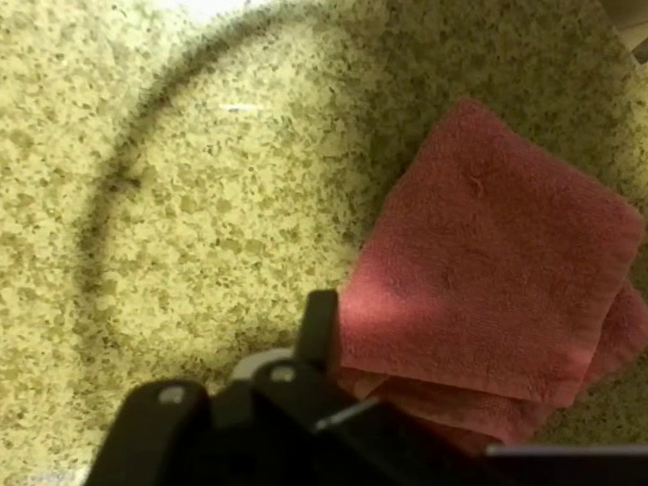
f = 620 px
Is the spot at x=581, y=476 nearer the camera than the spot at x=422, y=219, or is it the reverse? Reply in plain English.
The spot at x=581, y=476, it seems.
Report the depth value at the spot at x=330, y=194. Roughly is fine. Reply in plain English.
It's 30 cm away.
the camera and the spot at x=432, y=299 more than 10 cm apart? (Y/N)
Y.
